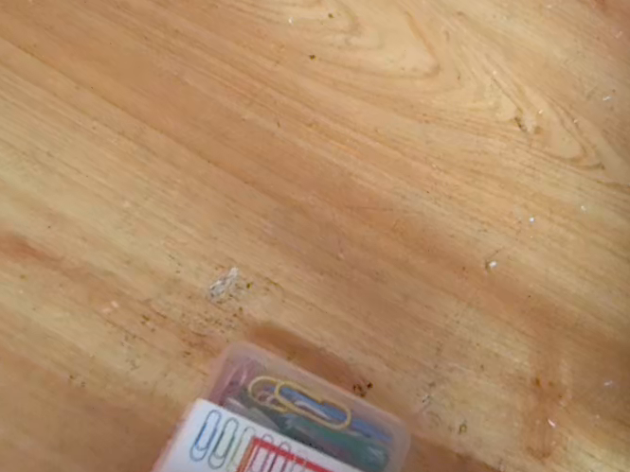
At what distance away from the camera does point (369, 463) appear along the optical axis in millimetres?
152

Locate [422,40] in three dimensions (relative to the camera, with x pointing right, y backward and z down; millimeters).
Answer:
(42, -242, -69)

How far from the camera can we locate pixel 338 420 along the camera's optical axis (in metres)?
0.158

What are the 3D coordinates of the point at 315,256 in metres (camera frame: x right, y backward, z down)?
(0.002, -0.198, 0.006)

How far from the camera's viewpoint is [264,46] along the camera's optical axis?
22.8 cm

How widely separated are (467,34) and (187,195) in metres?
0.125

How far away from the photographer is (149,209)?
0.642 feet

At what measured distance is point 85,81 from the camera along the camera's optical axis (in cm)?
21.0

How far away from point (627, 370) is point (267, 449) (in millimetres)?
125

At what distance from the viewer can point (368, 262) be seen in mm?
200

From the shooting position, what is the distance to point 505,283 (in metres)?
0.204

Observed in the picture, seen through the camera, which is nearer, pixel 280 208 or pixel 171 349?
pixel 171 349

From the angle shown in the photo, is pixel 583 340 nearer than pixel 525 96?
Yes

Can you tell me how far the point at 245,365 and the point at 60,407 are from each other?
0.048 m

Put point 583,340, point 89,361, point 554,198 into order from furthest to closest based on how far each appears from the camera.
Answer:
1. point 554,198
2. point 583,340
3. point 89,361

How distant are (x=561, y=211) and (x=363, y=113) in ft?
0.256

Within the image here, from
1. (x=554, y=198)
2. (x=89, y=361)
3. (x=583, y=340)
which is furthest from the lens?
(x=554, y=198)

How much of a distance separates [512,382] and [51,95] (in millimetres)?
162

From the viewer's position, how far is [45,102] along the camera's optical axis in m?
0.205

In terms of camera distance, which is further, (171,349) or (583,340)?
(583,340)

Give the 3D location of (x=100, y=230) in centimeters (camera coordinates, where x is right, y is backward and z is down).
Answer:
(-5.9, -19.1, -0.1)

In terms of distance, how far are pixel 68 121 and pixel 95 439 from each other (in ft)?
0.293

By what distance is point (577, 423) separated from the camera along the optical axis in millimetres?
188
